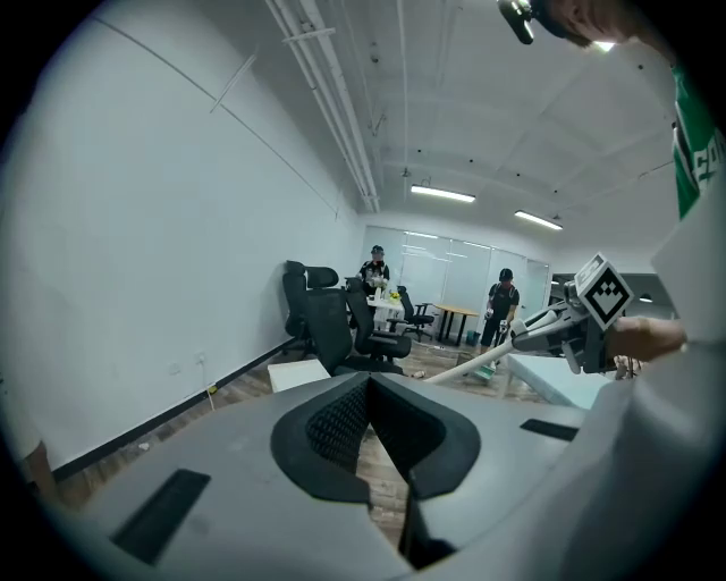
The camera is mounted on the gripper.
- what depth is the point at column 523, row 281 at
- 3.51 meters
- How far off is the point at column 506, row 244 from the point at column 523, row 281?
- 1.08 meters
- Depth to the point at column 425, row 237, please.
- 3.88 meters
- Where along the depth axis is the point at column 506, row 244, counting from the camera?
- 3.52 meters
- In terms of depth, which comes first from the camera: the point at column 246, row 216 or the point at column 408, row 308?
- the point at column 246, row 216
